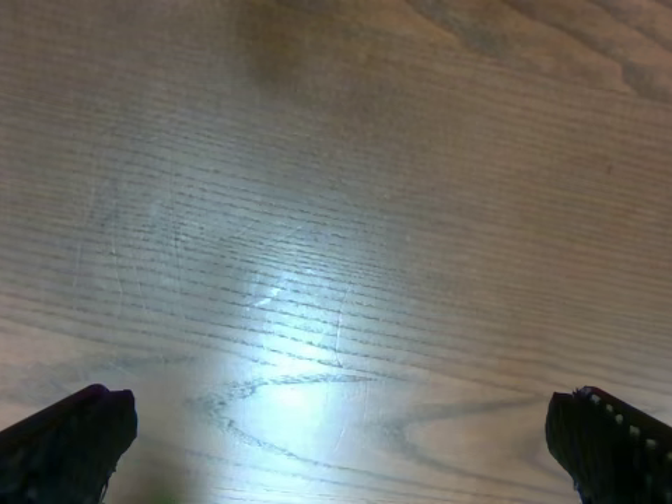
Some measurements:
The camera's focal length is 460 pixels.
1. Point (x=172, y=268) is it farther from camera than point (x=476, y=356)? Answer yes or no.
No
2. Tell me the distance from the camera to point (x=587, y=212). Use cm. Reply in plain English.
The distance between the camera and point (x=587, y=212) comes out to 23.7 cm.
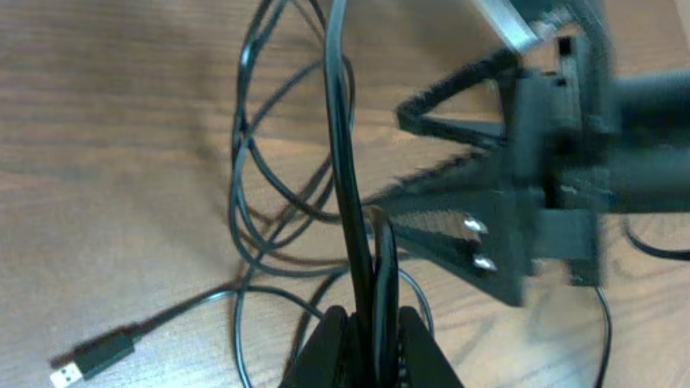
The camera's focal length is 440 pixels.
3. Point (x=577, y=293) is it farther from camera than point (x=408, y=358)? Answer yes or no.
Yes
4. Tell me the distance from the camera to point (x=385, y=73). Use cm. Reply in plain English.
The distance between the camera and point (x=385, y=73) comes out to 40.1 cm.
